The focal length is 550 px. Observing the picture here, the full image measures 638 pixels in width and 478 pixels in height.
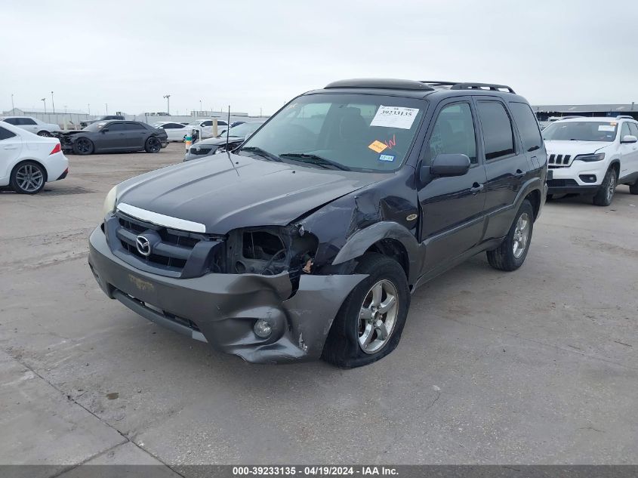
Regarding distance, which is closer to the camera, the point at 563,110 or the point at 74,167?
the point at 74,167

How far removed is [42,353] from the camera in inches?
149

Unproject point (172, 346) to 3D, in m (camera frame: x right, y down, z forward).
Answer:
(-1.05, 0.77, 3.94)

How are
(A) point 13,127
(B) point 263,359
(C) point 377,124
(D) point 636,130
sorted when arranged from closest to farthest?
(B) point 263,359 → (C) point 377,124 → (A) point 13,127 → (D) point 636,130

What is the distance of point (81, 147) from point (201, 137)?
1292 centimetres

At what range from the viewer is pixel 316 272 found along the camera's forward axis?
127 inches

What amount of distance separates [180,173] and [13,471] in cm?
223

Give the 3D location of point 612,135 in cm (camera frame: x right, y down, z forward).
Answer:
(606, -214, 1138)

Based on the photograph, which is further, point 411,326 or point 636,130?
point 636,130

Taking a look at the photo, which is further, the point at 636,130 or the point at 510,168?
the point at 636,130

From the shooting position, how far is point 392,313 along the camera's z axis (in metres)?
3.88

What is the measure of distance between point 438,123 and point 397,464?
265cm

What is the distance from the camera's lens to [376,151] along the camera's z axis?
416 centimetres

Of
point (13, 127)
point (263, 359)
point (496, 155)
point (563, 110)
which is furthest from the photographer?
point (563, 110)

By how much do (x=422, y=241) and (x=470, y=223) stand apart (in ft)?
2.92

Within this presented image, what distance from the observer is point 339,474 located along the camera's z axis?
8.82 feet

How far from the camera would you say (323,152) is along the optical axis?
429 centimetres

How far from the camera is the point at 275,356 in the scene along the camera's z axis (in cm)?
316

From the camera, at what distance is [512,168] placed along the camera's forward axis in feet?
17.8

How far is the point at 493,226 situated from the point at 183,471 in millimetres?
3733

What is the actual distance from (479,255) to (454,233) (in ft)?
7.87

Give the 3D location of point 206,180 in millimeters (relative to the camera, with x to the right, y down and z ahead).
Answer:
(-786, -412, 3850)

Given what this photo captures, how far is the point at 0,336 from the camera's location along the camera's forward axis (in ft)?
13.1
